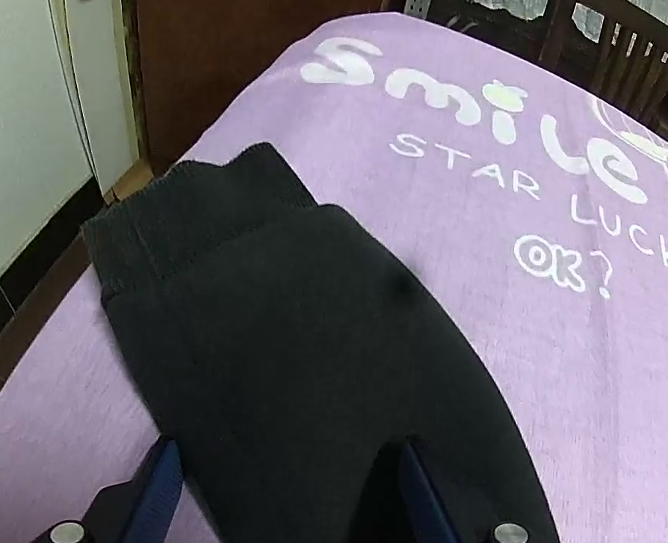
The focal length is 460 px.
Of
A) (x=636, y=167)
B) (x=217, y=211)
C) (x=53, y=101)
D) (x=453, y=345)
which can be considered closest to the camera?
(x=453, y=345)

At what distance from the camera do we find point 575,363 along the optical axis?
0.162 meters

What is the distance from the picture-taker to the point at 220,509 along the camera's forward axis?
0.105 meters

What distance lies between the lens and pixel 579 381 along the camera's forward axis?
6.17 inches

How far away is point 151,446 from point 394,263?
0.345ft

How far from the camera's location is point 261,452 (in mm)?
116

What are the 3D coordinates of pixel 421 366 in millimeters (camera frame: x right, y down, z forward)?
(28, 30, 142)

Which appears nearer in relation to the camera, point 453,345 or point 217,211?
point 453,345

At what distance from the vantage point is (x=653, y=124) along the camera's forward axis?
0.641 m

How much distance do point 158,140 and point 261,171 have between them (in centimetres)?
115.6

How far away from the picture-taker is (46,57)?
76.8 cm

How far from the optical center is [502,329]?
165 millimetres

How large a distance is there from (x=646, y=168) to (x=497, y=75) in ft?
0.436

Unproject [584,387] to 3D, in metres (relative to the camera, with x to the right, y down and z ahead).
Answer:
(0.099, 0.041, 0.156)

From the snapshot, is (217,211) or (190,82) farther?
(190,82)

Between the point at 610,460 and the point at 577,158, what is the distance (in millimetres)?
196

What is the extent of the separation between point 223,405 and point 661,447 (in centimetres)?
17.2

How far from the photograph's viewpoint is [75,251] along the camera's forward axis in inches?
42.43

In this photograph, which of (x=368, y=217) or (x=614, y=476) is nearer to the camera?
(x=614, y=476)

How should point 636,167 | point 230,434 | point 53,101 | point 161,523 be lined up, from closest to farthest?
point 161,523 → point 230,434 → point 636,167 → point 53,101

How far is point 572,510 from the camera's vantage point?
0.122 meters

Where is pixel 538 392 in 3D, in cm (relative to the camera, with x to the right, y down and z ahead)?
(7.5, 4.1, 15.0)

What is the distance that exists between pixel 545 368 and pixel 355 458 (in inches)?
3.35
